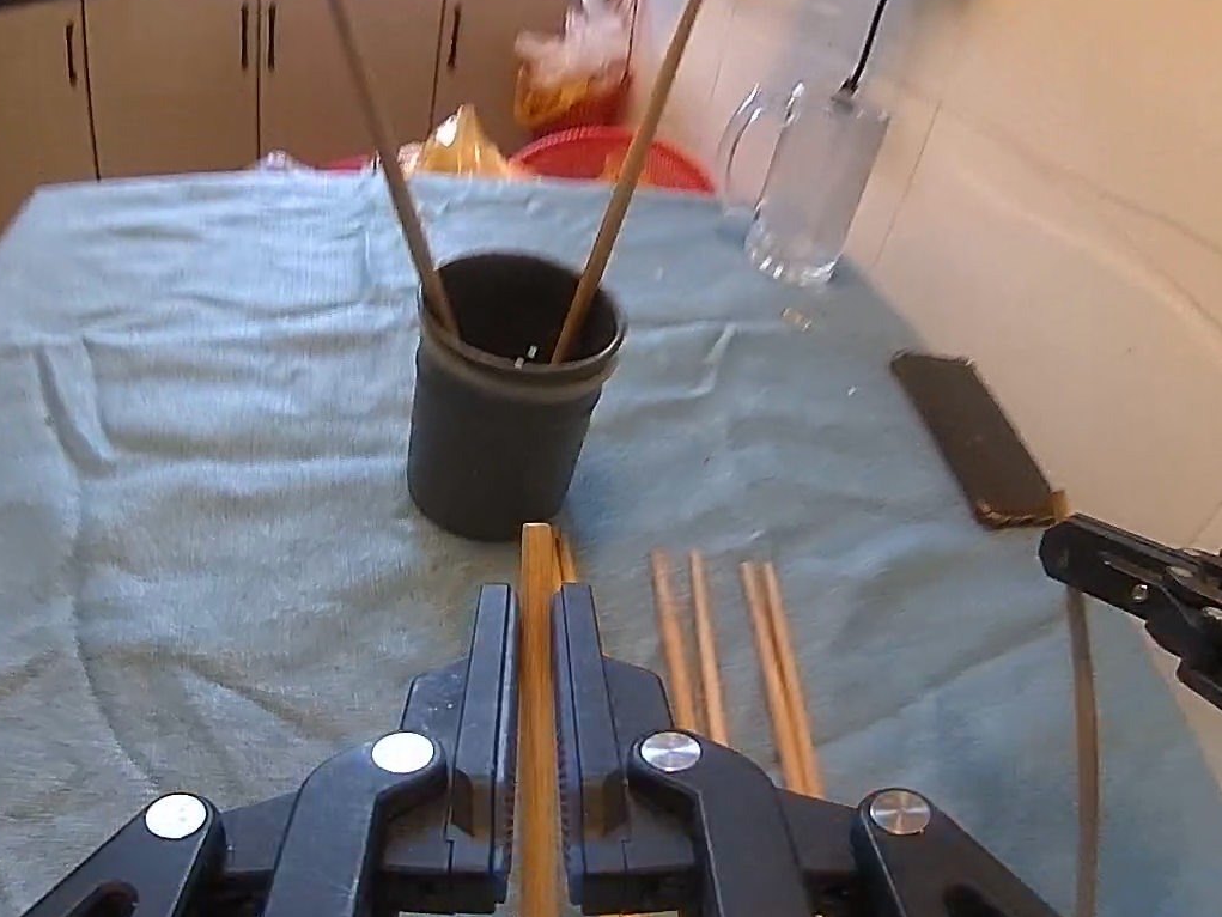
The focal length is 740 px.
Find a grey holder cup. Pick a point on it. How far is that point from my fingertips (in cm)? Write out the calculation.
Where the fingertips would meet: pixel (535, 608), depth ≈ 13.1 cm
Grey holder cup: pixel (498, 420), depth ≈ 27.2 cm
Ahead = object depth - fingertip depth = 27.2 - 13.1 = 14.1 cm
Right of the fingertips ≈ -1.4 cm
Down from the fingertips ≈ -3.3 cm
Total distance = sqrt(ahead^2 + right^2 + down^2) = sqrt(14.1^2 + (-1.4)^2 + (-3.3)^2) = 14.5 cm
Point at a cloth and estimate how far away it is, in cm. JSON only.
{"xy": [139, 556], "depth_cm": 27.6}
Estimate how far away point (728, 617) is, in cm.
30.9
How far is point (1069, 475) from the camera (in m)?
0.50
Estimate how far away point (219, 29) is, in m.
1.19
